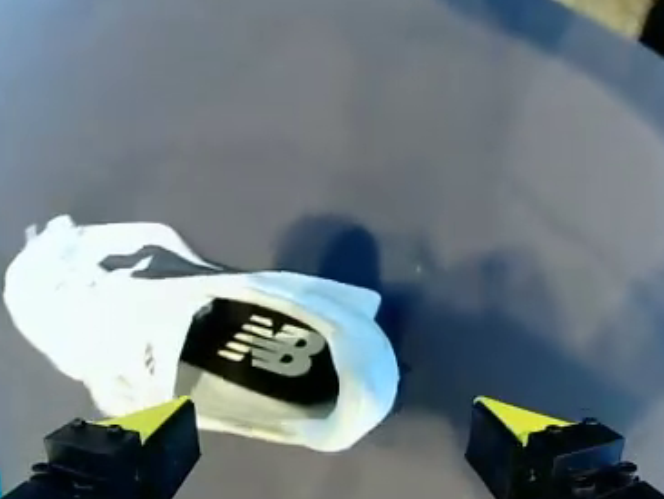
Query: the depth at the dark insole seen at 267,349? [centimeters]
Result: 21.4 cm.
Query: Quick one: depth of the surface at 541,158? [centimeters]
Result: 24.9 cm.
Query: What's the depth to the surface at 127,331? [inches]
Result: 6.3 in.
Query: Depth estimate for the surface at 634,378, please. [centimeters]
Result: 22.8 cm.
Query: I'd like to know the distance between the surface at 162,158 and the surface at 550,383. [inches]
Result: 13.2 in.
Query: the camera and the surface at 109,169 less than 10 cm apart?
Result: No.
